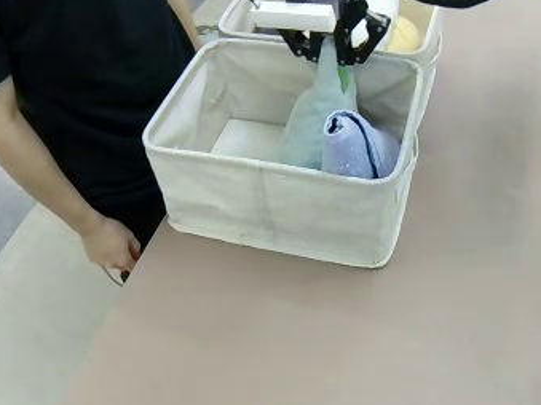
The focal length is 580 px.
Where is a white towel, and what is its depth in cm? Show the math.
Pixel: (359, 150)
Opposite edges: (356, 175), (365, 118)
Apparent size = sqrt((365 - 356)**2 + (175 - 118)**2) = 58 px
True size ~ 5.7 cm
Distance = focal length * true size / apparent size = 580 * 5.7 / 58 = 57.0 cm
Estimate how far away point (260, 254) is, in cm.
68.1
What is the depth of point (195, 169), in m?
0.605
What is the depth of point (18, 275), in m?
1.765
